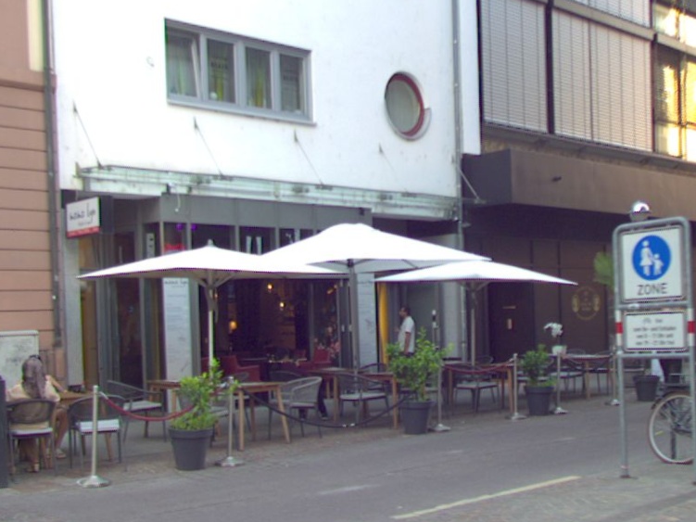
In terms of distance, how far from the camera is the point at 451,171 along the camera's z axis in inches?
738

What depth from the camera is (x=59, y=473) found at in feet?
31.0

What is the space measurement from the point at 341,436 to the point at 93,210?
442 centimetres

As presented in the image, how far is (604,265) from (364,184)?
548 centimetres

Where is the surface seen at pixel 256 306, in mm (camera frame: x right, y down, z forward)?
(-2324, 1133, 23592)

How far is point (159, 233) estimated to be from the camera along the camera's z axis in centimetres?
1555

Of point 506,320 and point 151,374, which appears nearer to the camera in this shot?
point 151,374

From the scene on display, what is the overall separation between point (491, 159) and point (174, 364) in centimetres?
787

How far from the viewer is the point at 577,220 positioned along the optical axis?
2138 cm

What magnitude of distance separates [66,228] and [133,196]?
1.40m

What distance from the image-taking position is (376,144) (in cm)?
1737

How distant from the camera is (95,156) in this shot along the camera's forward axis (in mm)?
13586

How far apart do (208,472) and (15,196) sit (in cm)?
540

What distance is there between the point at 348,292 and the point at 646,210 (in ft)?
21.2

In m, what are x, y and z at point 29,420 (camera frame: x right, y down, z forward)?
(-3.19, 1.55, 9.22)

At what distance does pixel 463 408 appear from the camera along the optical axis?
15.3 m

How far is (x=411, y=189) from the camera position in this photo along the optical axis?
17.9 meters

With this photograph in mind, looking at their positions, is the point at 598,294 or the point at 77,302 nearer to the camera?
the point at 77,302

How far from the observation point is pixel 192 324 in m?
14.5

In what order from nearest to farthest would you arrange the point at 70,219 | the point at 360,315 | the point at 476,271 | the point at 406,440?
the point at 406,440 → the point at 70,219 → the point at 476,271 → the point at 360,315

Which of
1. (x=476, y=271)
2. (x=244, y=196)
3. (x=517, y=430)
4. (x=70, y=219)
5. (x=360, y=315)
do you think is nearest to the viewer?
(x=517, y=430)

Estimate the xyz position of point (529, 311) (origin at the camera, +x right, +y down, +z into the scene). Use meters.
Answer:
(4.05, 1.10, 20.44)

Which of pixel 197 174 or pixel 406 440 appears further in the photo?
pixel 197 174
